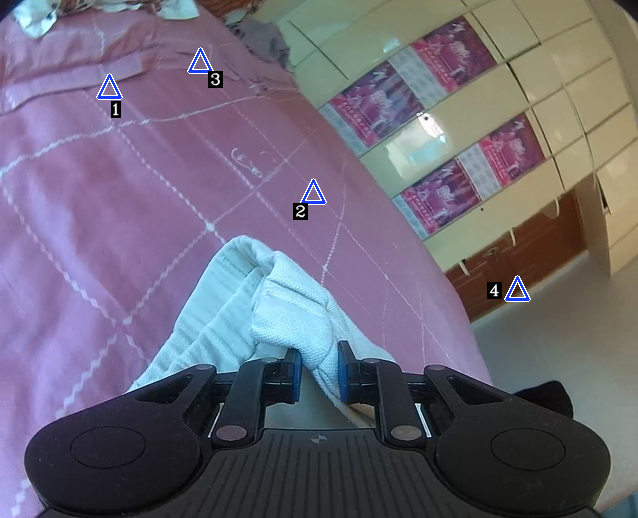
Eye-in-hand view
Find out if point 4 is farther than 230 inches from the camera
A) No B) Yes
A) No
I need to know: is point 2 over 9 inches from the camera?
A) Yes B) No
A) Yes
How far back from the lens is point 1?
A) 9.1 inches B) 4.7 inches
A) 9.1 inches
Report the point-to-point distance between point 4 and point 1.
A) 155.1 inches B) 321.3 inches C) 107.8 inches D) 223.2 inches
A) 155.1 inches
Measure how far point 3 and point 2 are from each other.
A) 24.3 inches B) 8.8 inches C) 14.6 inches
C) 14.6 inches
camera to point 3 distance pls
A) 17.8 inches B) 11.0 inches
A) 17.8 inches
